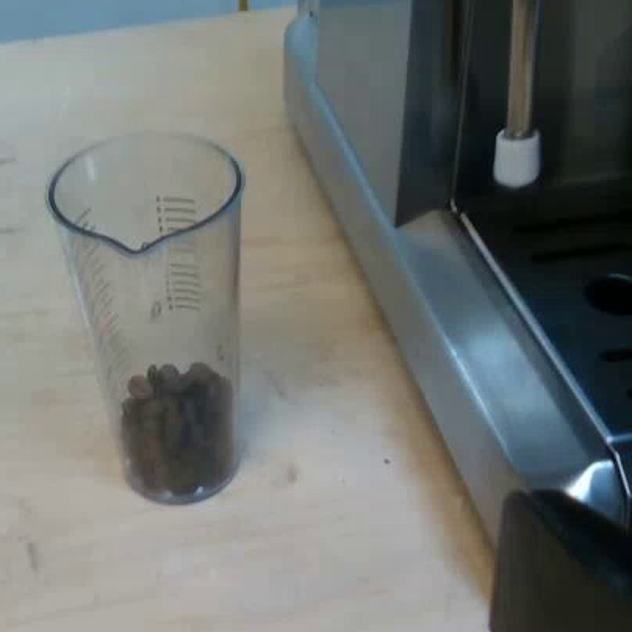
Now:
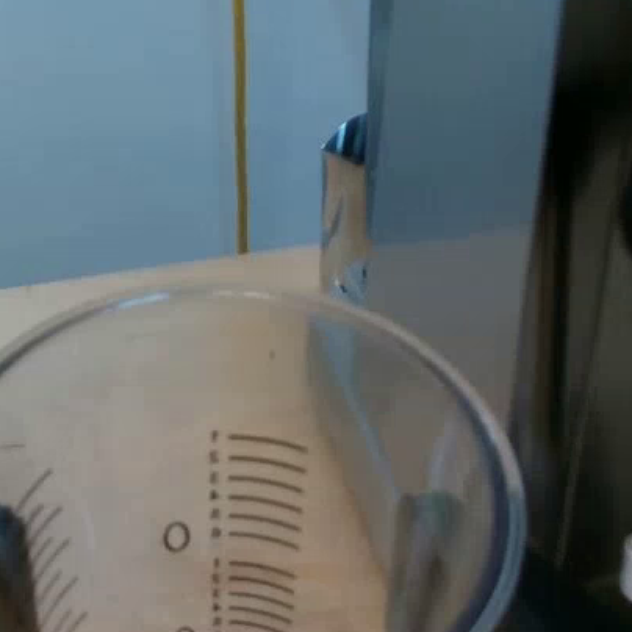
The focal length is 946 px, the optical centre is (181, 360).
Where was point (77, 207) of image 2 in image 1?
[87, 11]
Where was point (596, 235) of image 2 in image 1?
out of view
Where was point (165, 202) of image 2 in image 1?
[172, 9]
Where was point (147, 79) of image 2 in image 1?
out of view
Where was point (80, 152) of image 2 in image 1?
out of view
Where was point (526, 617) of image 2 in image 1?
on the gripper
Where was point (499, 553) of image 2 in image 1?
on the gripper
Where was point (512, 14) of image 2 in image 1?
out of view
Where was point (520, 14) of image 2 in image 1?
out of view
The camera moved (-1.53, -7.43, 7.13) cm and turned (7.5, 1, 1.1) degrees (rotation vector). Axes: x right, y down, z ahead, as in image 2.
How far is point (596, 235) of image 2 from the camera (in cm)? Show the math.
Match in image 1: out of view, so can't triangulate
Depth by eye ~ 19.6 cm
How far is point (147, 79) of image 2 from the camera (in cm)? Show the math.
Match in image 1: out of view, so can't triangulate
Depth by eye ~ 92.3 cm
